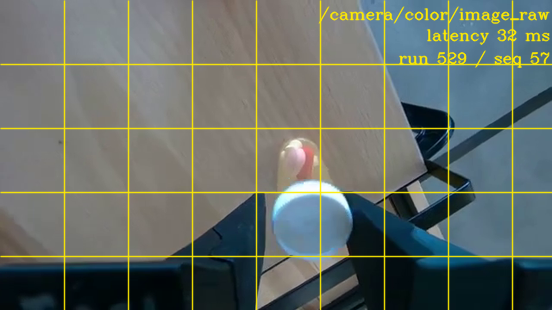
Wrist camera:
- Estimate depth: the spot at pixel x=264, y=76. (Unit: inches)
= 5.3
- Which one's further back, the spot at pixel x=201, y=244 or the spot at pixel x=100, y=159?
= spot at pixel x=100, y=159
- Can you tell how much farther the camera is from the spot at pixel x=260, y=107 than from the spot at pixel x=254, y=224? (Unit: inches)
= 2.3
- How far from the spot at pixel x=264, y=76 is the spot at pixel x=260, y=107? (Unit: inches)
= 0.6
